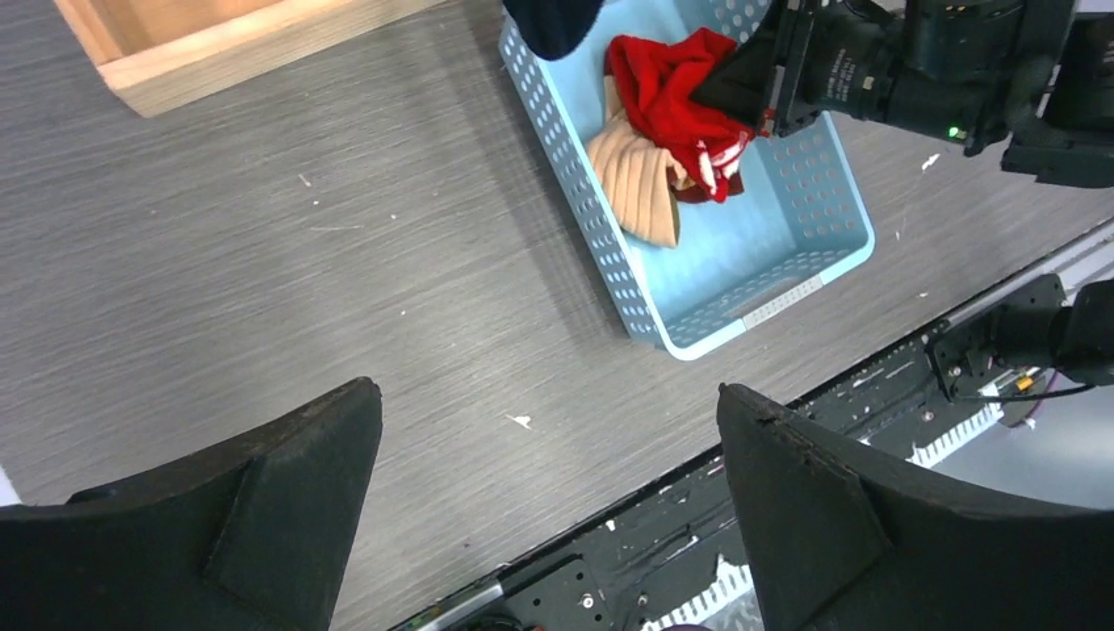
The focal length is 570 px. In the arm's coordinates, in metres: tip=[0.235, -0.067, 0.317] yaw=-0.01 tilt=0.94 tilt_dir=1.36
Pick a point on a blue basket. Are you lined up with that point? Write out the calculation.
Blue basket: at (771, 243)
Going straight down, the gripper lands at: (445, 357)
Error right in the picture ≈ 0.295 m
Error up in the picture ≈ 0.103 m
Picture right, in the arm's axes = (cos(yaw), sin(yaw)) = (cos(-0.01), sin(-0.01)) = (1.000, -0.010)
Picture up, in the arm's axes = (-sin(yaw), cos(yaw)) = (0.010, 1.000)
Move = error right × picture right + error up × picture up = 0.295 × (1.000, -0.010) + 0.103 × (0.010, 1.000) = (0.296, 0.100) m
Goal = tip + move = (0.235, -0.067) + (0.296, 0.100) = (0.531, 0.033) m
Distance to move = √(0.296² + 0.100²) = 0.312 m
Lined up (within 0.02 m)? 0.312 ≥ 0.02, so no
